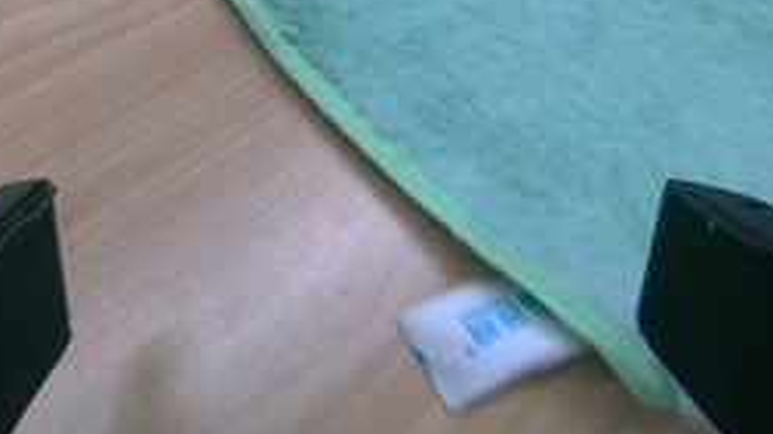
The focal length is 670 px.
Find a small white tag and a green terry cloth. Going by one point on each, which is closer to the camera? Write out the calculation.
Small white tag: at (485, 337), depth ~ 13.1 cm
Green terry cloth: at (577, 29), depth ~ 16.3 cm
Comparison: 13.1 < 16.3
Closer to the camera: small white tag
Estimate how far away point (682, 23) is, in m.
0.164
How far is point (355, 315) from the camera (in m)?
0.133
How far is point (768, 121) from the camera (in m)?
0.154
